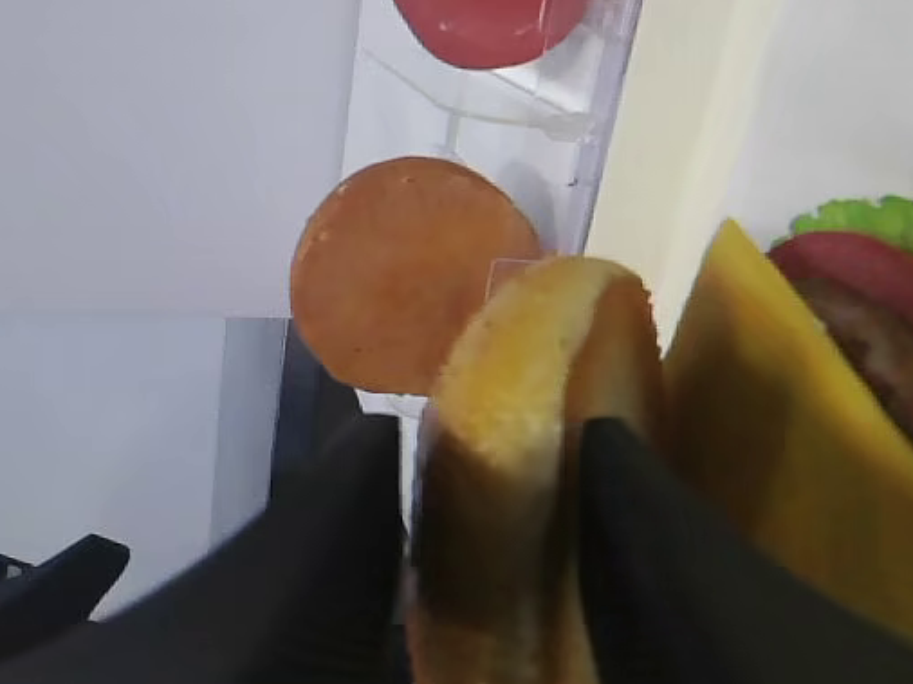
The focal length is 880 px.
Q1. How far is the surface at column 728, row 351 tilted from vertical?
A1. Roughly 86°

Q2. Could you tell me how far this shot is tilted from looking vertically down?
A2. Roughly 70°

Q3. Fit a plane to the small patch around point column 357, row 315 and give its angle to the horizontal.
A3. Roughly 82°

